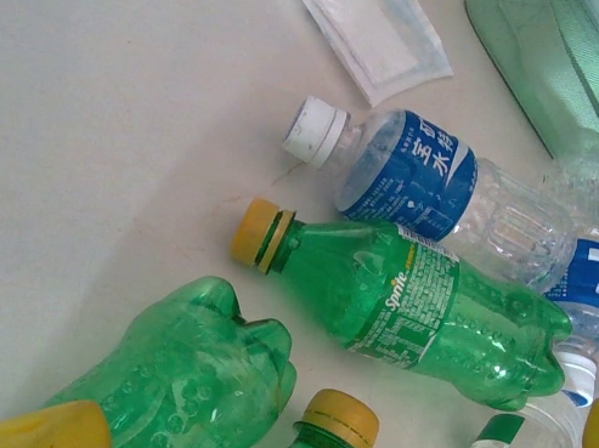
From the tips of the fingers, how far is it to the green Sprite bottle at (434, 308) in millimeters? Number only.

113

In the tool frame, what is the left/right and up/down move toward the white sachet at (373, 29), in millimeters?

21 to the right / 65 up

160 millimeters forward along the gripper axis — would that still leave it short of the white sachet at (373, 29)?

yes

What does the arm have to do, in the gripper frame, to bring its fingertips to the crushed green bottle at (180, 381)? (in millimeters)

50 to the left / 28 down / 44 forward

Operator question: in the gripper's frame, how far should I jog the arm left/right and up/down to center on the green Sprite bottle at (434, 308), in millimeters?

38 to the right / 38 down

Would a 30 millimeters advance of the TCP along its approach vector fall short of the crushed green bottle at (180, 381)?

yes

